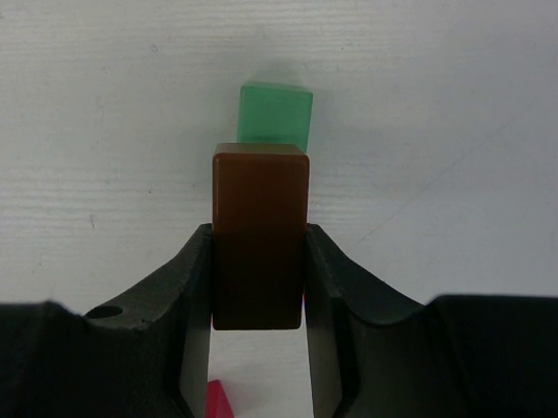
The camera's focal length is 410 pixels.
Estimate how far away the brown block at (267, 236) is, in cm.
13.1
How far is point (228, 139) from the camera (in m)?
0.199
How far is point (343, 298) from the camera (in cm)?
8.0
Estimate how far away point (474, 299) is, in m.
0.036
